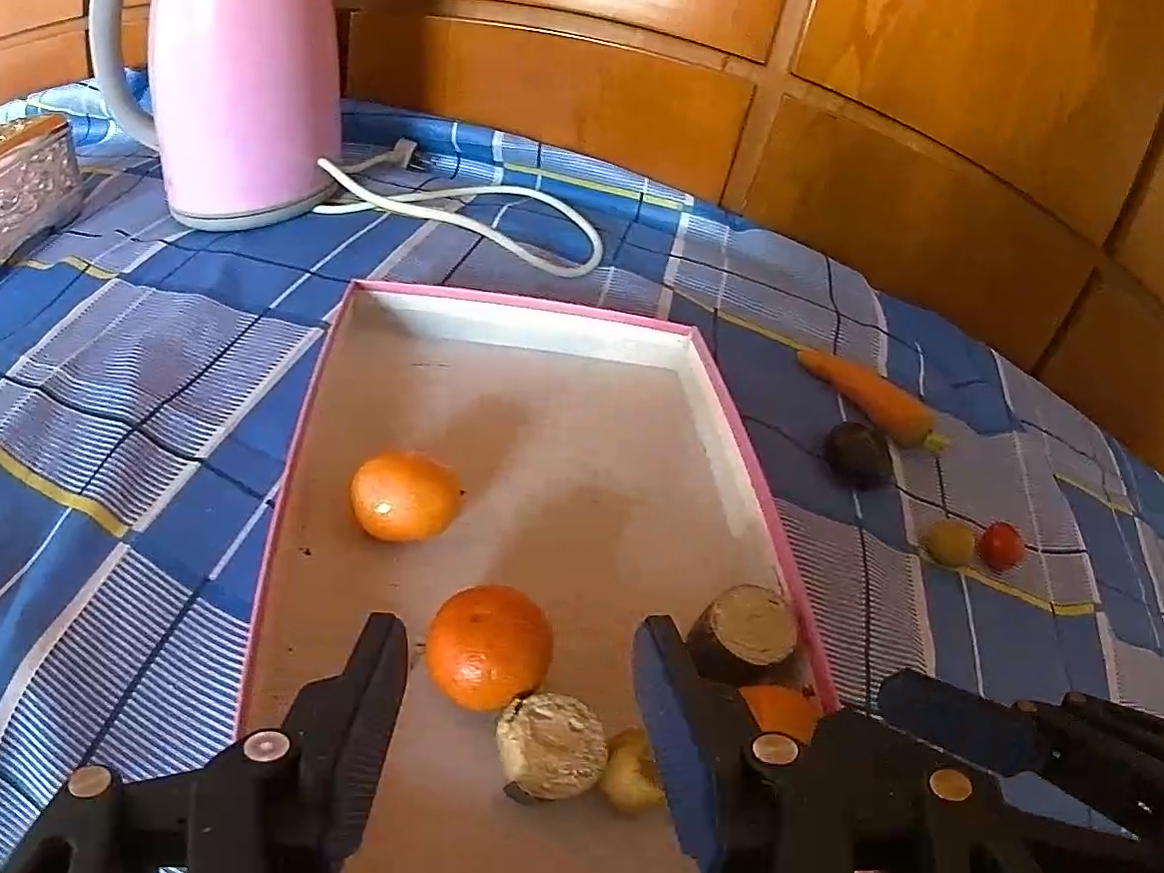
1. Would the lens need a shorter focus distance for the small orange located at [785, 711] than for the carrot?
yes
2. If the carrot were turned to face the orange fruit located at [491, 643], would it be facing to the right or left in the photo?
left
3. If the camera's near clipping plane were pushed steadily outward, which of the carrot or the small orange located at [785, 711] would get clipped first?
the small orange
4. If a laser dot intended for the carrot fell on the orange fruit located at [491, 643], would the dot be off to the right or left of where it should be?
left
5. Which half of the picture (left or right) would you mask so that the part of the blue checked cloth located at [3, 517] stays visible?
right
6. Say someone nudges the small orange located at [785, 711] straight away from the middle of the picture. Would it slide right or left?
right
